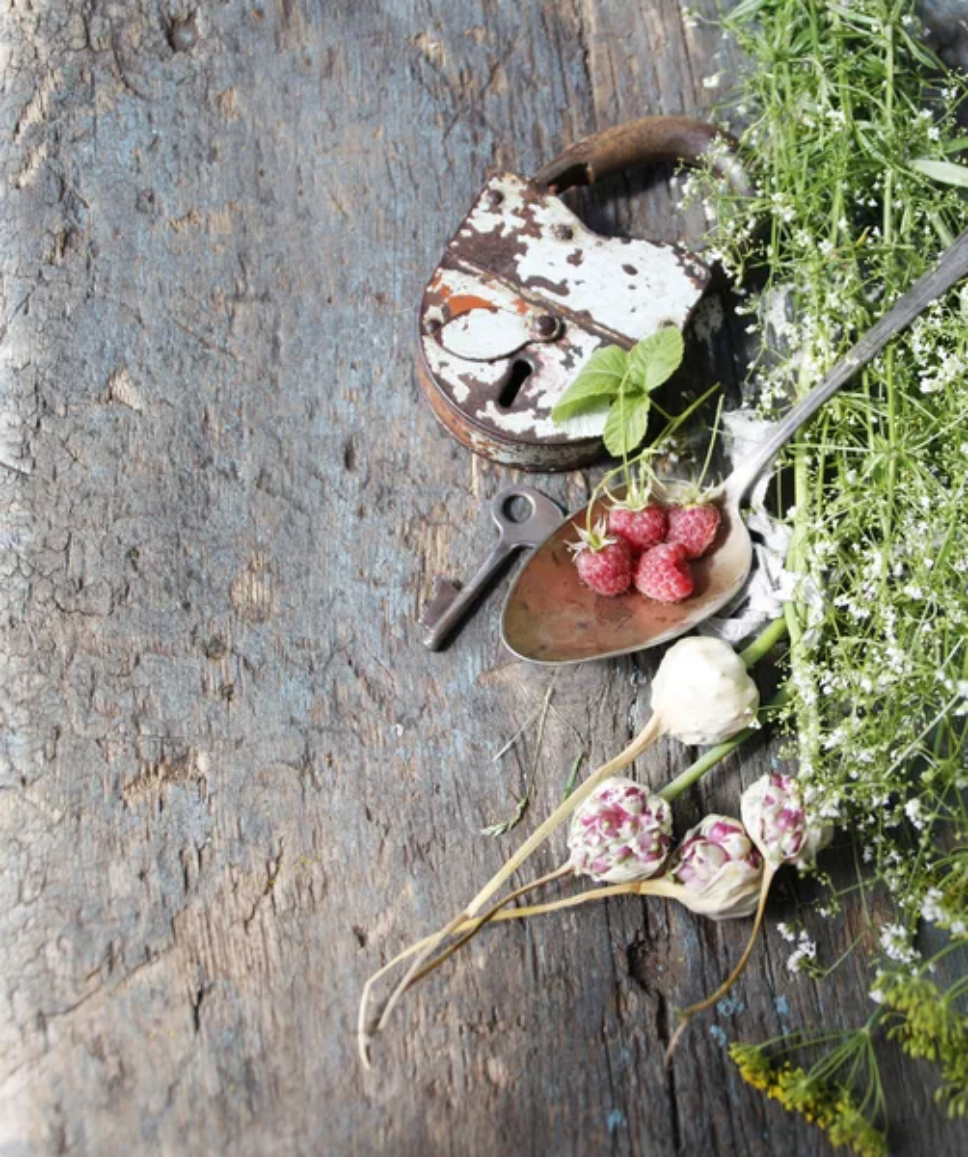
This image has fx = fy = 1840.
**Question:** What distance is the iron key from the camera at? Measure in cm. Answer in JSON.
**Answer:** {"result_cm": 49.7}

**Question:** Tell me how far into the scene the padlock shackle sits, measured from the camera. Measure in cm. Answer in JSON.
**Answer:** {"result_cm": 52.2}

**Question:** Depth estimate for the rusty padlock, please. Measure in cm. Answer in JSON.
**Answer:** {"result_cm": 50.7}

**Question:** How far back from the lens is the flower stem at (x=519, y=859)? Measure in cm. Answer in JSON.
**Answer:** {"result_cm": 45.8}

